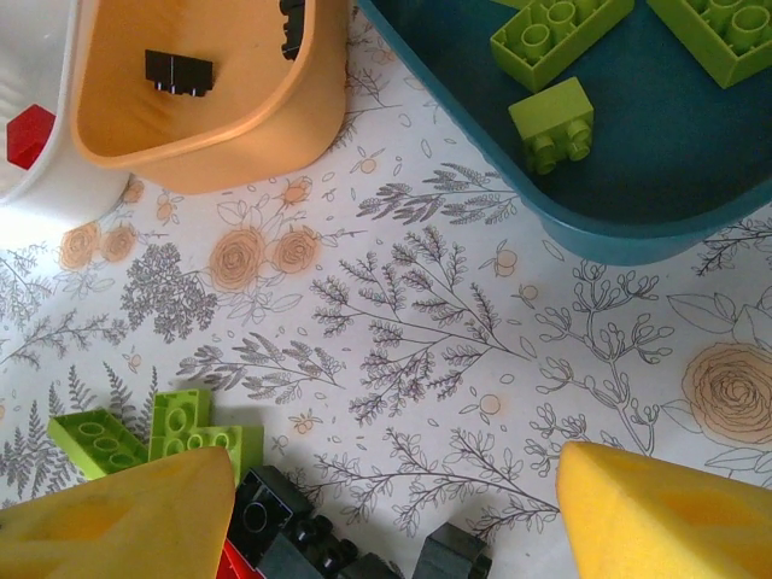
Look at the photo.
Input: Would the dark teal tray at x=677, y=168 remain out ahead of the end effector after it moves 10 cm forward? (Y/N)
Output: Y
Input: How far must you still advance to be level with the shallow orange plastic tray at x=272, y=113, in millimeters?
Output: 169
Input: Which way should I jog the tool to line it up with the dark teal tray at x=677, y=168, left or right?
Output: right
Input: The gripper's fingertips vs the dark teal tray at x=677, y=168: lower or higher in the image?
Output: lower
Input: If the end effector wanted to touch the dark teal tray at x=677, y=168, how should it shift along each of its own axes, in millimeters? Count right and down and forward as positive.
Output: (129, -32, 142)
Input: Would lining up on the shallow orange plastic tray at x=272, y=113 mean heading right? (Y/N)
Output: N
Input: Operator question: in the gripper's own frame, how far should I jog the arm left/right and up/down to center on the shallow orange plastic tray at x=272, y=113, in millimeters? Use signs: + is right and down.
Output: (-56, -53)
